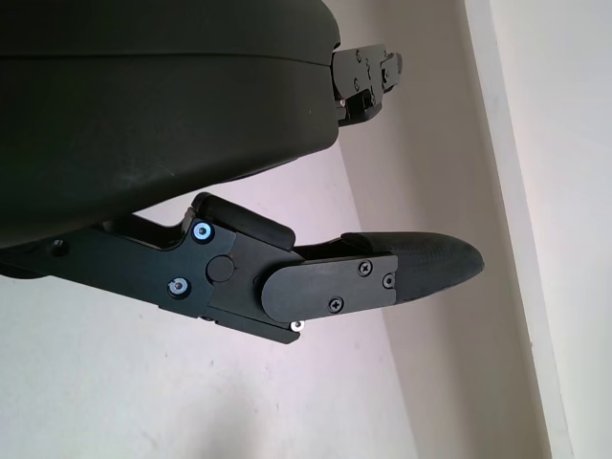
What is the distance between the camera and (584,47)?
0.36 m

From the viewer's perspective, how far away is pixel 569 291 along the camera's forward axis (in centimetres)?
43.3

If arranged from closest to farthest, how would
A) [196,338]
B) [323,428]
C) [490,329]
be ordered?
[196,338], [323,428], [490,329]

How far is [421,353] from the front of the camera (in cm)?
53.0

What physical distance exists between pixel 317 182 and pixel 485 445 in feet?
1.47

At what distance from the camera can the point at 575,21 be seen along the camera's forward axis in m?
0.36

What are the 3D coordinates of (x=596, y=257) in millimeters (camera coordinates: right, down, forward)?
(324, 35, 413)

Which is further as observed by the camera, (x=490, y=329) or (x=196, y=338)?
(x=490, y=329)

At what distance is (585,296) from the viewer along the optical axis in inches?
16.93

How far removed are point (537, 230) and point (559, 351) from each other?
15.6cm

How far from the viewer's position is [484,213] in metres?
0.44

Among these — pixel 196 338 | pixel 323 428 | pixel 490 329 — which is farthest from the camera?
pixel 490 329

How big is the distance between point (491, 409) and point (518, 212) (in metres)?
0.28

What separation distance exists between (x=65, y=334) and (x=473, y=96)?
0.42m

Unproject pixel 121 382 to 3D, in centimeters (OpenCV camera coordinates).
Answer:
(-8.9, 7.6, 18.0)

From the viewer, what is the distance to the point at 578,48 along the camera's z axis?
364mm

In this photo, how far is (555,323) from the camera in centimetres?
44.5

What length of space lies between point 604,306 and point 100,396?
1.669 ft

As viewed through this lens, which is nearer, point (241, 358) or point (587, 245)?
point (241, 358)

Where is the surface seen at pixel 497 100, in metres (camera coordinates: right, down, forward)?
(0.206, -0.134, 0.399)

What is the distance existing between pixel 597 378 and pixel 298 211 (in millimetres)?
423

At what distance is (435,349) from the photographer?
1.703ft
